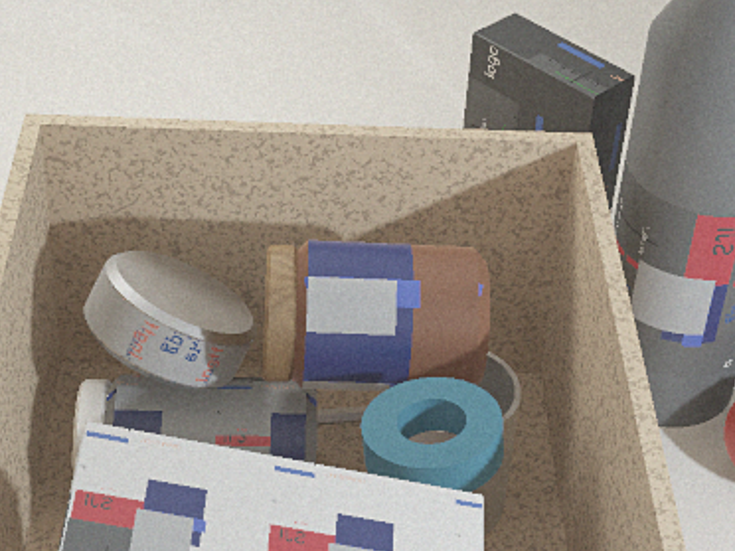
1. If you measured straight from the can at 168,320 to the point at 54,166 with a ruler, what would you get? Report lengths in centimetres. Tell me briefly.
~12.5 cm
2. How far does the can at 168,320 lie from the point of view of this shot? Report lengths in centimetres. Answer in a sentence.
I'd estimate 80.0 cm.
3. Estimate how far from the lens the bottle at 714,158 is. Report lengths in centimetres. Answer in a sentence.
Its depth is about 82.4 cm.
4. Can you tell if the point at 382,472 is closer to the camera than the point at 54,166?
yes
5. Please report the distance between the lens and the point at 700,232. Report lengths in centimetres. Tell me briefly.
Maybe 85.3 cm.
